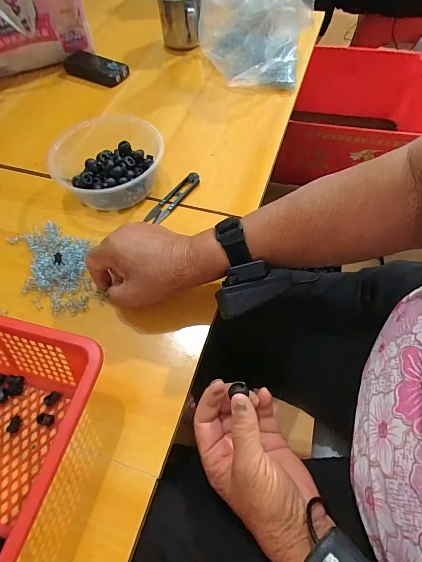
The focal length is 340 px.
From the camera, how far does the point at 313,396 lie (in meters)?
0.396

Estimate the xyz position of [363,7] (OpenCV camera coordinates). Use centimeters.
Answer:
(51.5, -92.2, 114.5)

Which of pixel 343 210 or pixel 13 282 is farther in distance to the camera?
pixel 13 282

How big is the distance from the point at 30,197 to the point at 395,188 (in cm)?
44.0

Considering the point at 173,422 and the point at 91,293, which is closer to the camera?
the point at 173,422

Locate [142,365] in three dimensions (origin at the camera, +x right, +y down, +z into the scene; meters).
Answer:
(-0.069, 0.085, 0.342)

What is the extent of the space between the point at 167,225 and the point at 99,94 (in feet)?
1.120

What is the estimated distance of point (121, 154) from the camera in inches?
18.53

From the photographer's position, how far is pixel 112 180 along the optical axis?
443mm

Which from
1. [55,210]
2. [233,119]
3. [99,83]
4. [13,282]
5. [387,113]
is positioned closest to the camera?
[13,282]

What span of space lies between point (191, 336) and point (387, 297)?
0.695ft

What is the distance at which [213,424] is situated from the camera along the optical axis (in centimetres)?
30.4

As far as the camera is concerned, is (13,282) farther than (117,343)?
Yes

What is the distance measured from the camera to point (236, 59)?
607 mm

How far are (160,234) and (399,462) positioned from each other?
0.886 ft

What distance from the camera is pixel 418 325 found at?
0.276m

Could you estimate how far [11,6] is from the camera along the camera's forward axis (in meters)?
0.532

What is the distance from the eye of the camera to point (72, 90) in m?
0.603

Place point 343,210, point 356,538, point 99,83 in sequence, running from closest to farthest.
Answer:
point 343,210
point 356,538
point 99,83

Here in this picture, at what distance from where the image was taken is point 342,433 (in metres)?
0.387

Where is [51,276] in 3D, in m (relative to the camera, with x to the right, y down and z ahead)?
(-0.180, -0.005, 0.384)

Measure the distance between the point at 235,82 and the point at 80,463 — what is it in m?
0.584

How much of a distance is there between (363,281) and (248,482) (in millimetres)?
234
